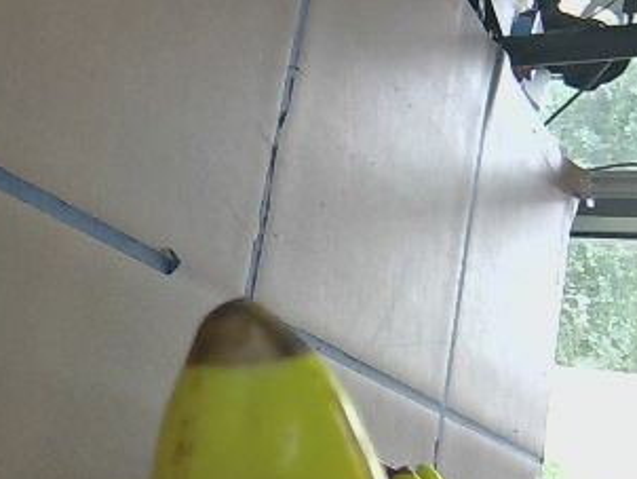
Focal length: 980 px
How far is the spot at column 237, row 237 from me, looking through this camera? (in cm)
It's about 64.1 cm away.

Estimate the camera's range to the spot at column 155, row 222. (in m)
Estimated at 0.561 m.

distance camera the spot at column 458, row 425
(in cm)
It's about 103.5 cm away.

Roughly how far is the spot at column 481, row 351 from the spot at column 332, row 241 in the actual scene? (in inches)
I'd say 15.4 in.

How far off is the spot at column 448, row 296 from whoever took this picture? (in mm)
About 997 mm.

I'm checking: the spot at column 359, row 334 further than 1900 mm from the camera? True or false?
false

